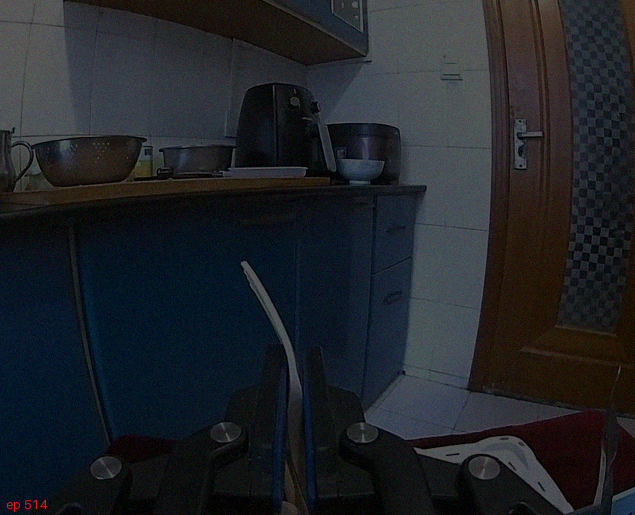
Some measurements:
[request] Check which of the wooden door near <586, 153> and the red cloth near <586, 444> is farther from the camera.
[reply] wooden door
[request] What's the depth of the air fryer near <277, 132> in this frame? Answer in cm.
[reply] 103.3
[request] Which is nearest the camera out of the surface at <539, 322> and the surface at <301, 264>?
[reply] surface at <301, 264>
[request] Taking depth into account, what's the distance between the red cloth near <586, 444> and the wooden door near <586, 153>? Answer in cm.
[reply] 116.4
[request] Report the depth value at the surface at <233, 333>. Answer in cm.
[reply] 68.1
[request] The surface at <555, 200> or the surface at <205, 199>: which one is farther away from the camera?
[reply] surface at <555, 200>
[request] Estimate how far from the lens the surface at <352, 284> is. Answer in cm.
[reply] 106.7
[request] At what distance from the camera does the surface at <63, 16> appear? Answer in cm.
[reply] 69.8
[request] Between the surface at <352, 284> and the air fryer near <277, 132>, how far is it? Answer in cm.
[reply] 47.0
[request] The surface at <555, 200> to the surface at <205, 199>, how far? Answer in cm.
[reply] 118.7
